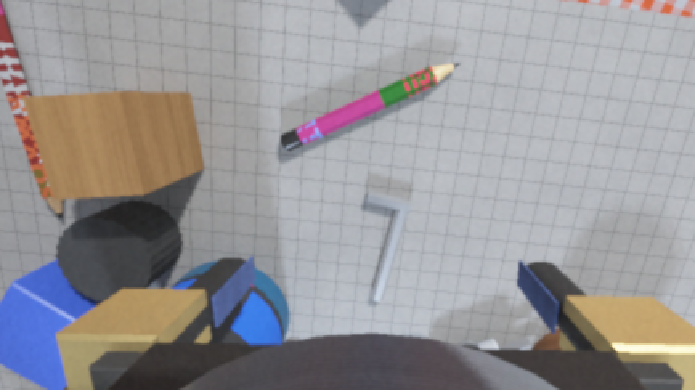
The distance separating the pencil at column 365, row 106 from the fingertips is 78mm.
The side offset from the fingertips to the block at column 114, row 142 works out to 94mm to the left.
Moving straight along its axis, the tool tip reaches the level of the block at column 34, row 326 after 23mm.
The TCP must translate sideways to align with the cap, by 117mm to the left.
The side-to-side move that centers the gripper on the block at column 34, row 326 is 158mm to the left.
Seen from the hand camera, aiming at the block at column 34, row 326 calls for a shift down.
